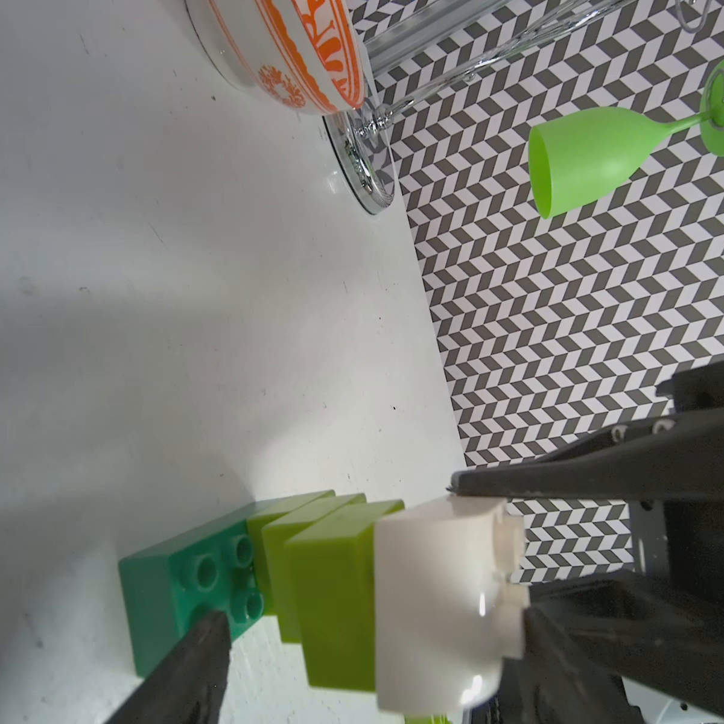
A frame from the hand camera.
[request] How far in front of the tool tip does the lime green brick at pixel (x=331, y=549) sit along the tool axis, ignoring sideways offset?
[reply] 0.6 centimetres forward.
[request] Sideways move to line up with the lime green brick at pixel (x=331, y=549), please.
[reply] 0.5 centimetres left, roughly.
